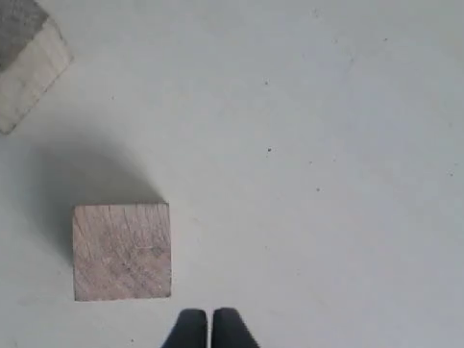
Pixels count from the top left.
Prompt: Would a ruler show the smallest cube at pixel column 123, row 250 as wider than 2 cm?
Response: Yes

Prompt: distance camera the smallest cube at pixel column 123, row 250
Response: 18.5 cm

